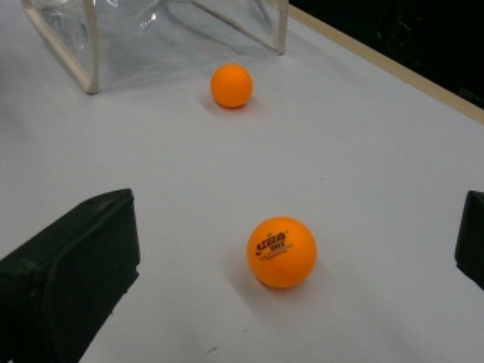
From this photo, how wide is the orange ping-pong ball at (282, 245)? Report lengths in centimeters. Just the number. 3.7
